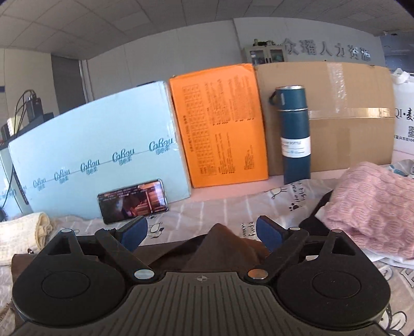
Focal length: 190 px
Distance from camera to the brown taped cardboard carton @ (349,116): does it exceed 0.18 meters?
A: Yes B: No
A
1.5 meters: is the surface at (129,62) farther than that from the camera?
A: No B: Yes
B
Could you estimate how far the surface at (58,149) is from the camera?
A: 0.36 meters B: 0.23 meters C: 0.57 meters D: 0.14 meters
A
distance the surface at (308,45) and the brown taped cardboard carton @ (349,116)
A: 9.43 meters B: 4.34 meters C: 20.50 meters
B
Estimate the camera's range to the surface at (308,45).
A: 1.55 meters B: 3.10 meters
B
